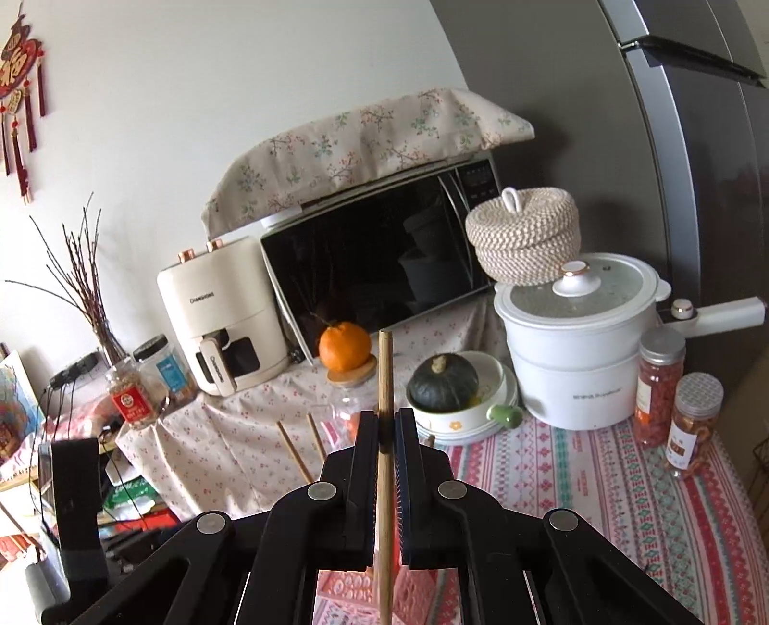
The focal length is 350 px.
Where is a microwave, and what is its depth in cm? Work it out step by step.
Location: (383, 252)
Edge pixels: (366, 185), (418, 314)
Span in the image = sqrt((418 - 366)**2 + (314 - 185)**2) = 139 px
Real span ~ 26.4 cm
Depth = focal length * real span / span in the image = 350 * 26.4 / 139 = 66.5 cm
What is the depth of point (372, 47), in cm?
78.1
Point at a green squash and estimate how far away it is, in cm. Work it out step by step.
Location: (444, 385)
Edge pixels: (408, 383), (478, 383)
Span in the image = 478 - 408 = 70 px
Real span ~ 10.4 cm
Depth = focal length * real span / span in the image = 350 * 10.4 / 70 = 52.0 cm
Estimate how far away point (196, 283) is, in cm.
61.5
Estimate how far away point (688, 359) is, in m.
0.41
